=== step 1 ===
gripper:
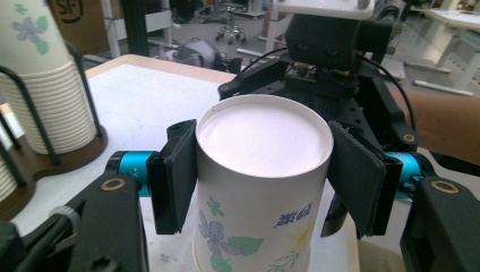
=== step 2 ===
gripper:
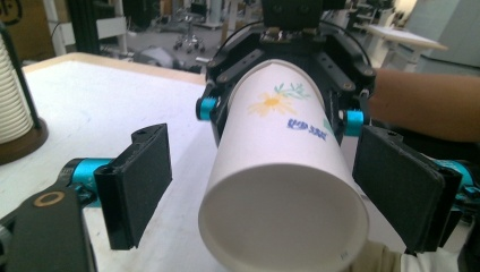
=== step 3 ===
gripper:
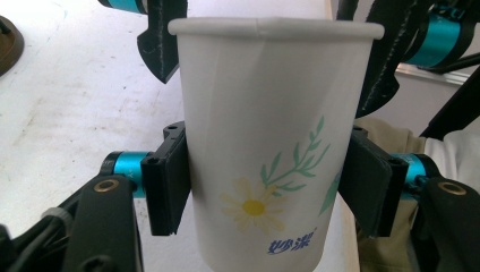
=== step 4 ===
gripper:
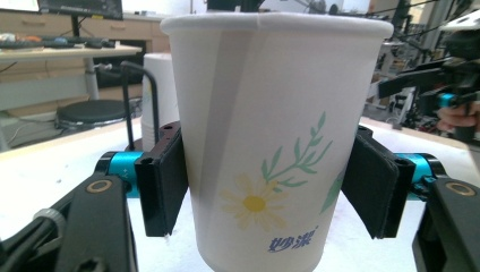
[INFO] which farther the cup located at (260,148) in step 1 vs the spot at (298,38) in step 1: the spot at (298,38) in step 1
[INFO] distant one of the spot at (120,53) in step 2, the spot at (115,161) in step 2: the spot at (120,53) in step 2
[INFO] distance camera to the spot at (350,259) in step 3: 170 mm
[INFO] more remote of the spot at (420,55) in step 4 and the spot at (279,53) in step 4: the spot at (420,55) in step 4
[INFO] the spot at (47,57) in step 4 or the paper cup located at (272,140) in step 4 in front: the paper cup located at (272,140) in step 4
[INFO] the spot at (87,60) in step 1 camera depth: 2179 mm
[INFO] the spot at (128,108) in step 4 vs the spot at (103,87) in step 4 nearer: the spot at (128,108) in step 4
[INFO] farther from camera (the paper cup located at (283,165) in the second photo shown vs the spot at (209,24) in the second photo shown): the spot at (209,24) in the second photo shown
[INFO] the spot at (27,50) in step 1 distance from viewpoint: 231 mm
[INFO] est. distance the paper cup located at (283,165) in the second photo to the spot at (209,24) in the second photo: 4721 mm
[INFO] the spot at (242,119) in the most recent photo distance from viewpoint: 57 mm
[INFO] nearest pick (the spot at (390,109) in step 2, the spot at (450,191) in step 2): the spot at (450,191) in step 2
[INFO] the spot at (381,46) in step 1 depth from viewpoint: 146 mm
